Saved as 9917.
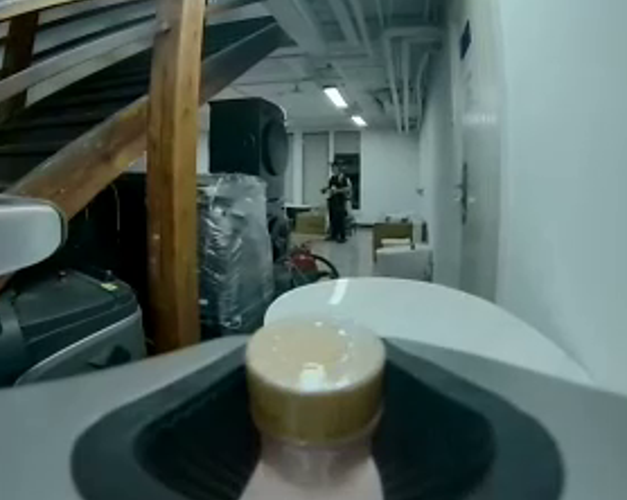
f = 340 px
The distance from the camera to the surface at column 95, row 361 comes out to 33.5 inches.
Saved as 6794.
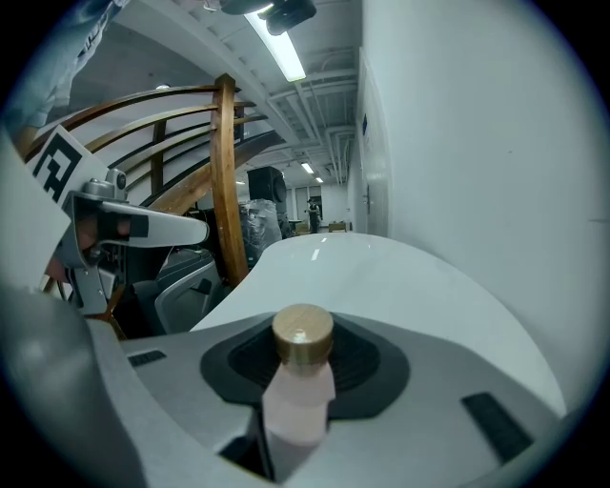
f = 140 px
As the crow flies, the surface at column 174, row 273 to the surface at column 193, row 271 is 4.3 inches.
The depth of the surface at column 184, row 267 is 25.1 inches.
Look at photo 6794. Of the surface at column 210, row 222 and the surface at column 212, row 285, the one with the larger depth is the surface at column 210, row 222.
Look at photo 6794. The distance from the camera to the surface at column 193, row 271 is 26.9 inches.
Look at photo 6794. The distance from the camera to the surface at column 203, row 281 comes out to 28.5 inches.
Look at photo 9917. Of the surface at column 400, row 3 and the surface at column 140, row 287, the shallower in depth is the surface at column 140, row 287.
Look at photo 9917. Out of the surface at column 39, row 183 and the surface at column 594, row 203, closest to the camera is the surface at column 594, row 203.
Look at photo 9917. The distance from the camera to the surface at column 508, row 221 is 34.6 inches.
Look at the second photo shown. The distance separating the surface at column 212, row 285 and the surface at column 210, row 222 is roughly 31.2 inches.
